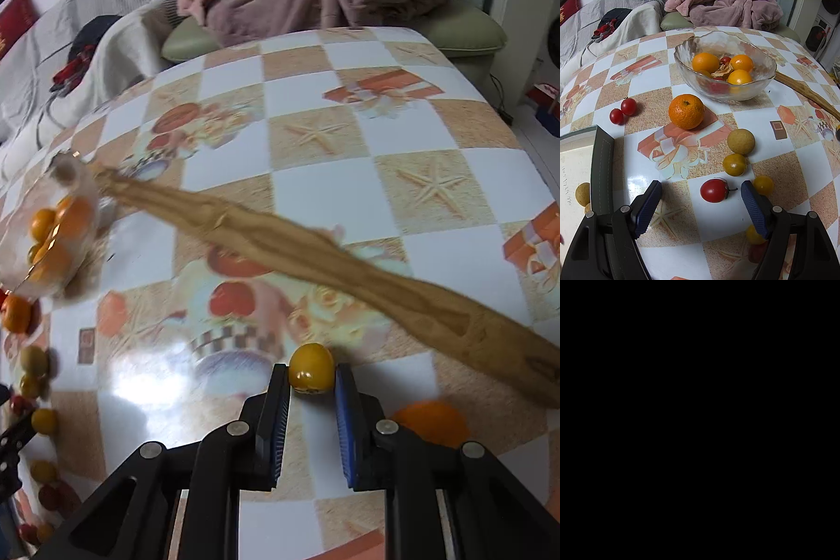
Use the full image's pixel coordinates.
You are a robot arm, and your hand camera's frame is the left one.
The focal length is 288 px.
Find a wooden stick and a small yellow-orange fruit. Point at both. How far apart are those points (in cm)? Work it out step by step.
Wooden stick: pixel (341, 267), depth ≈ 13.8 cm
Small yellow-orange fruit: pixel (310, 368), depth ≈ 11.0 cm
Offset in the image plane ≈ 4.5 cm
Depth offset = 13.8 - 11.0 = 2.8 cm
Straight-line distance = sqrt(offset in the image plane^2 + depth offset^2) = sqrt(4.5^2 + 2.8^2) = 5.3 cm
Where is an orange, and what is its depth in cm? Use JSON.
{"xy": [432, 424], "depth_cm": 9.6}
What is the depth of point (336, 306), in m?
0.14
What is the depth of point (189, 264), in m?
0.16
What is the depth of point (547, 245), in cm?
13.4
